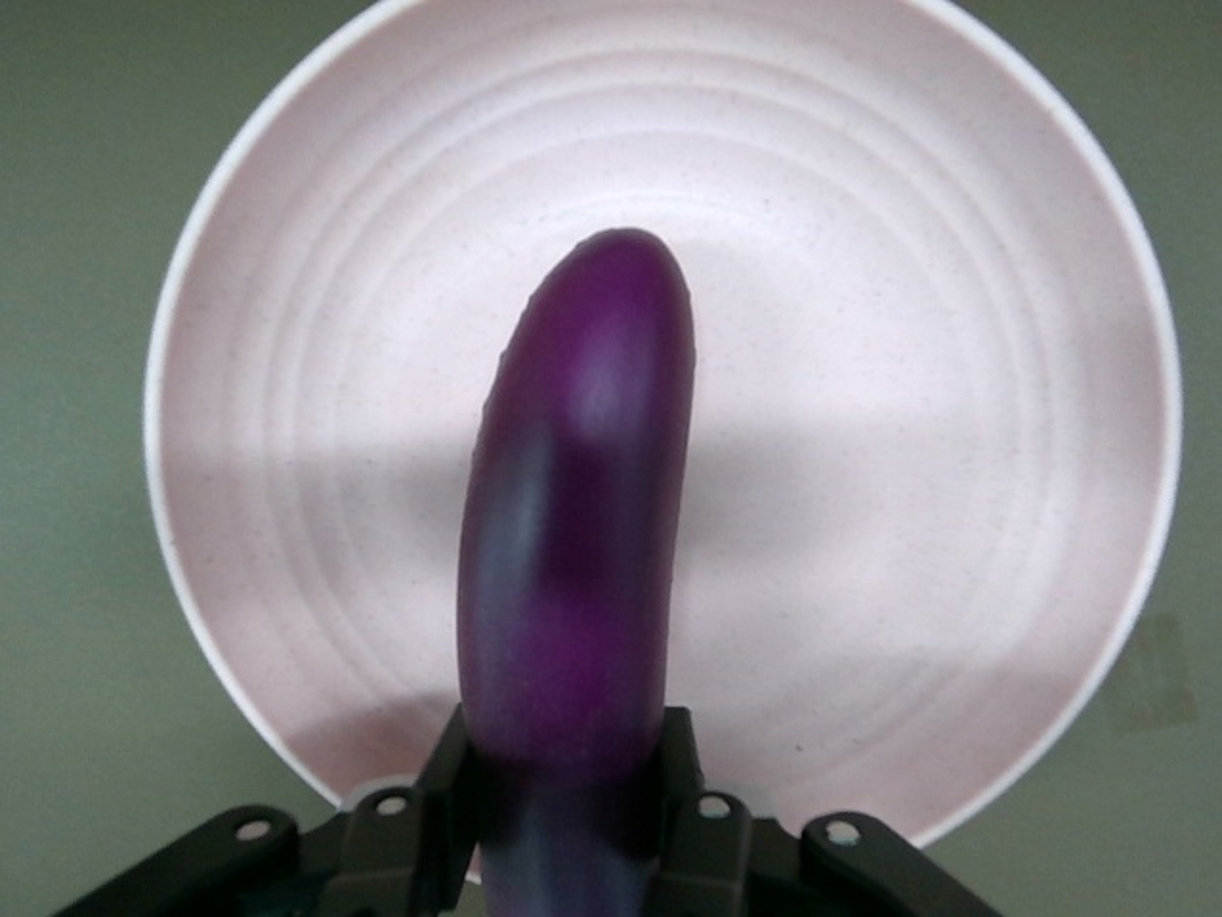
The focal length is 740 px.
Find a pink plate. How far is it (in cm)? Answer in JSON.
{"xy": [898, 384], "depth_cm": 17.7}
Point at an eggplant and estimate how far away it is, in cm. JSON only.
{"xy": [575, 556], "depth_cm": 11.9}
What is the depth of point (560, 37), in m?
0.16
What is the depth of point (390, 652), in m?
0.18
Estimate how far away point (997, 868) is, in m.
0.19
